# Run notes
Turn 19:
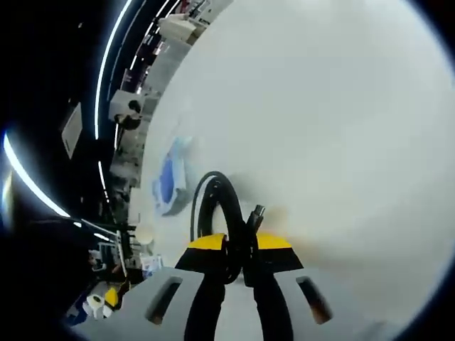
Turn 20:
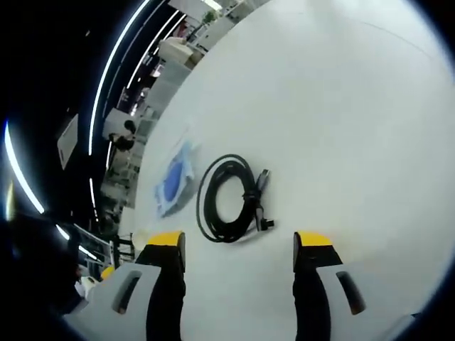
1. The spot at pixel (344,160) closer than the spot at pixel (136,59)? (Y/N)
Y
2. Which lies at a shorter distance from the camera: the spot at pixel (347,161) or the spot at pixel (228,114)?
spot at pixel (347,161)
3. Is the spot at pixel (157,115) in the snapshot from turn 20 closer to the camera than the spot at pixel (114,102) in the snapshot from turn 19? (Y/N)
Y
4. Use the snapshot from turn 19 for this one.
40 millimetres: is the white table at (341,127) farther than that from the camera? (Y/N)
Y
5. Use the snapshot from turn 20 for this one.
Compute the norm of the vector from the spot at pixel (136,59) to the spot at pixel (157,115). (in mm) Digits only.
3240
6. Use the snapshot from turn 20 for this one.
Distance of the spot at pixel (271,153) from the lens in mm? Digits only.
170
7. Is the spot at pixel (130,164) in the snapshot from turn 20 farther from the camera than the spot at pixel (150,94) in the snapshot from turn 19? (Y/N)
Y
